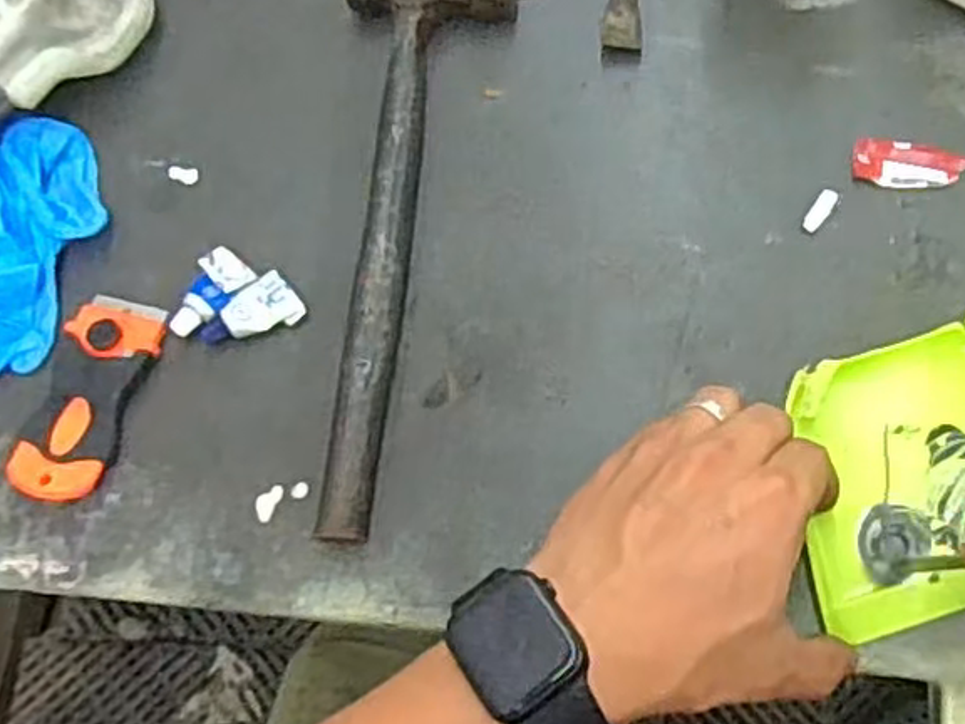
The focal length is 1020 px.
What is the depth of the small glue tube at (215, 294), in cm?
48.8
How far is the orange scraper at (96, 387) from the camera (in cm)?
47.4
